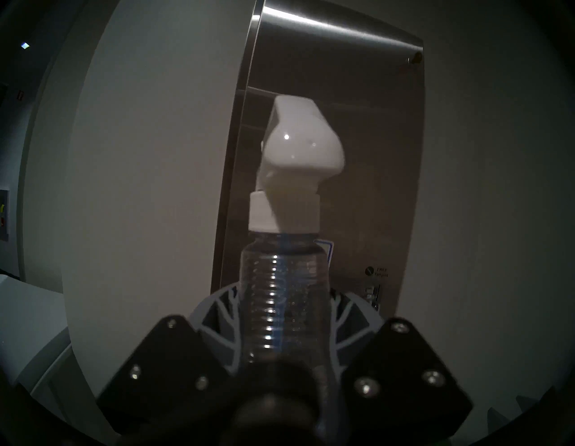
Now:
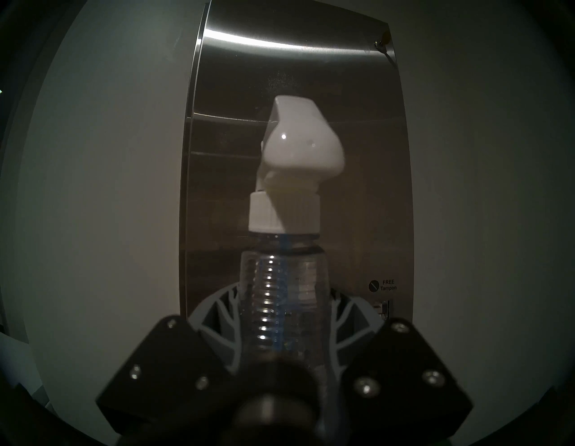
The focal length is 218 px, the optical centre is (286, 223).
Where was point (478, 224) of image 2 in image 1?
[474, 234]
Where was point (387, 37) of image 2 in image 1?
[418, 58]
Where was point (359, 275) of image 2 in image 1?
[359, 260]
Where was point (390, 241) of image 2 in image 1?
[389, 237]
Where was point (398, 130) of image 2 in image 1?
[413, 143]
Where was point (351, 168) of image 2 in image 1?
[367, 173]
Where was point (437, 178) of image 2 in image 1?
[443, 187]
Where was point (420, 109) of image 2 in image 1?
[439, 122]
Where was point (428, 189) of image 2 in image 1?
[433, 196]
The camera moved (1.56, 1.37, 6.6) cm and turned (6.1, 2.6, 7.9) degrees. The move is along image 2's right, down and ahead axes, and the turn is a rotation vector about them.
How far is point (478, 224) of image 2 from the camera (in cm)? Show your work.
In image 1: (474, 234)
Lens distortion: too large to triangulate
Depth ≈ 41.1 cm
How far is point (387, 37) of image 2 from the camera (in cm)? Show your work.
In image 1: (418, 58)
Lens distortion: too large to triangulate
Depth ≈ 28.5 cm
